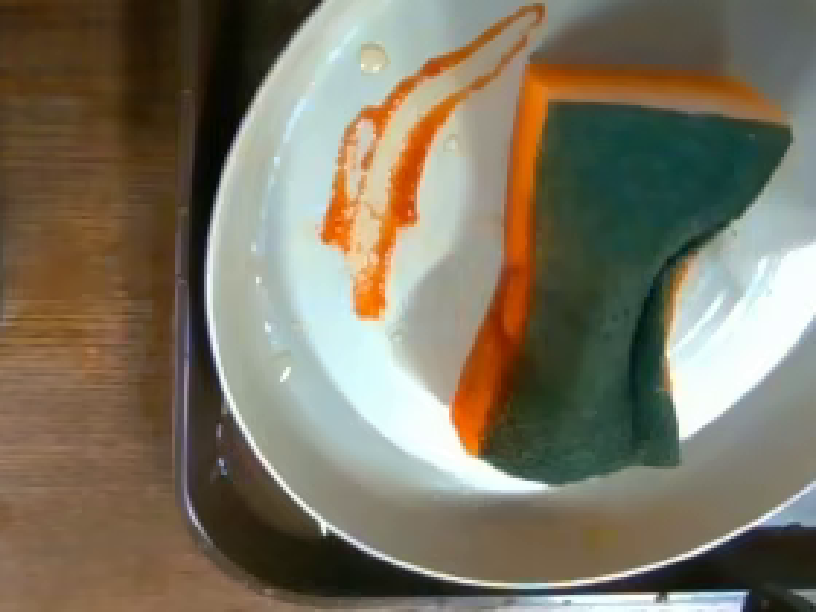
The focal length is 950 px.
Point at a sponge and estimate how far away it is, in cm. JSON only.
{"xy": [648, 150], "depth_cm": 20.1}
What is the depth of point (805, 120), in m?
0.232
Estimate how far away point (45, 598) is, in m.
0.280
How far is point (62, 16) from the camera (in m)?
0.208
